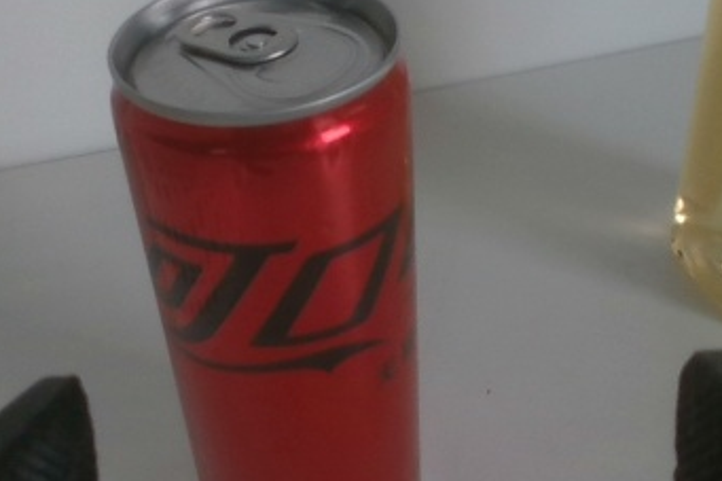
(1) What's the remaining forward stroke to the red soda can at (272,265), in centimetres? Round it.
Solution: About 5 centimetres.
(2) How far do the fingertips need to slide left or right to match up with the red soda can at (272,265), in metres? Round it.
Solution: Left 0.02 metres.
